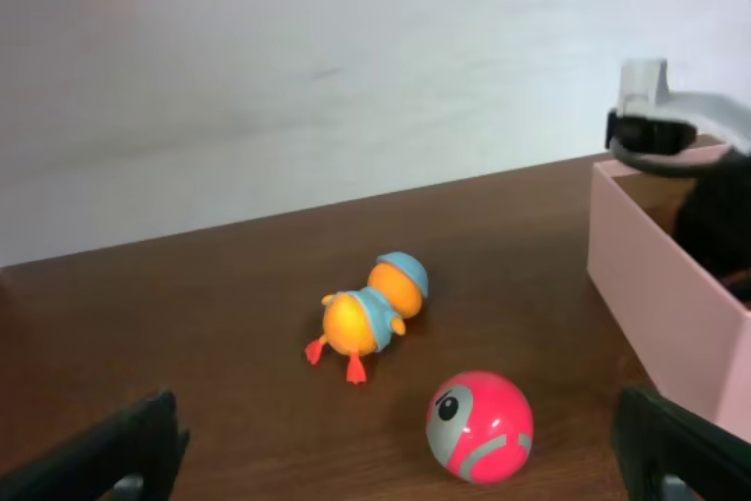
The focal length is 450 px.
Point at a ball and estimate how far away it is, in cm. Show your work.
Position in the image: (479, 426)
Edges: (427, 427), (531, 427)
Size in the image = 531 - 427 = 104 px
True size ~ 5.4 cm
Depth = focal length * true size / size in the image = 450 * 5.4 / 104 = 23.4 cm
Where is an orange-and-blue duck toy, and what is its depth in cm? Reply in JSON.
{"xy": [365, 313], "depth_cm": 33.6}
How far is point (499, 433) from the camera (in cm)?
22.4
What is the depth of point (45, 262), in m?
0.631
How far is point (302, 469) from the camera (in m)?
0.280
